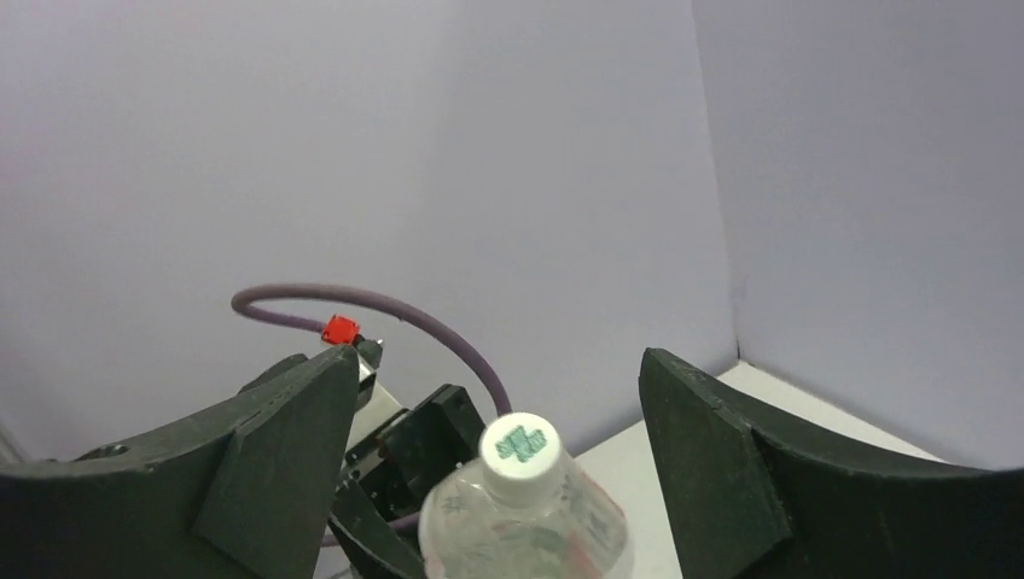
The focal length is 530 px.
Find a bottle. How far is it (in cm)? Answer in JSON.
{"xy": [521, 521], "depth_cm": 19.5}
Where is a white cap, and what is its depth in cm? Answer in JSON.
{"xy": [521, 440], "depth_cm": 19.3}
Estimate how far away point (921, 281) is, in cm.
64.5
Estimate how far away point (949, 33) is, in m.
0.525
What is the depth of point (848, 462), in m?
0.067
